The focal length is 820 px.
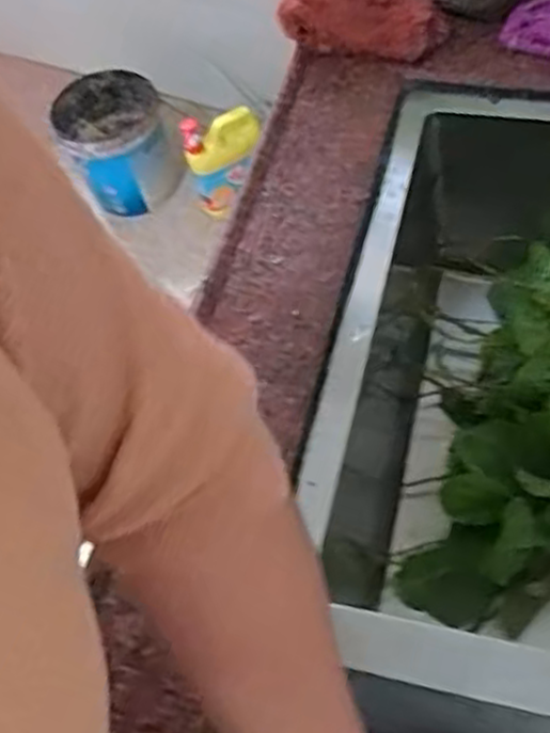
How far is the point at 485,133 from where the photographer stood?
640 millimetres

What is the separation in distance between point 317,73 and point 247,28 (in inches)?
41.47

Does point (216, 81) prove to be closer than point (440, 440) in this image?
No

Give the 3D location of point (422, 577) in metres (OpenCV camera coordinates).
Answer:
(0.109, 0.152, 0.617)

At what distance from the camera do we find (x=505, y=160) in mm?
664

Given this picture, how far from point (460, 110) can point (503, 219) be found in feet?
0.465

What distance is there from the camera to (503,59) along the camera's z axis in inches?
24.40

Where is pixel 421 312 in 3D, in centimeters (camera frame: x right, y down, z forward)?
(13.3, -5.0, 73.5)

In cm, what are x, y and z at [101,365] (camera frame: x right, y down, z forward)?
(-5.2, -0.1, 25.5)

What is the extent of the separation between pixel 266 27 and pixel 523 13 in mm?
1074

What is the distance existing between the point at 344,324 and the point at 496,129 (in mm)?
232

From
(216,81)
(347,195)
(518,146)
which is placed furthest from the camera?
(216,81)

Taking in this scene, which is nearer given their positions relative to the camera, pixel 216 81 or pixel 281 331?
pixel 281 331

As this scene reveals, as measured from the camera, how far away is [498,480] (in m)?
0.613

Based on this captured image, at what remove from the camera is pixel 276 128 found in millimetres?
632

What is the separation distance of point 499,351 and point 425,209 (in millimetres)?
143

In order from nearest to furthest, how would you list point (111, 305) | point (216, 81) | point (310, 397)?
point (111, 305) < point (310, 397) < point (216, 81)

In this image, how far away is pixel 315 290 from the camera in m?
0.542

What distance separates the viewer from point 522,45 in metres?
0.612

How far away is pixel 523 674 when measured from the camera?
41.9 centimetres

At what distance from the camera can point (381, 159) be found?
1.972 feet

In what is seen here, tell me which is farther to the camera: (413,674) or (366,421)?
(366,421)

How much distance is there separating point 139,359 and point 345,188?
0.349m
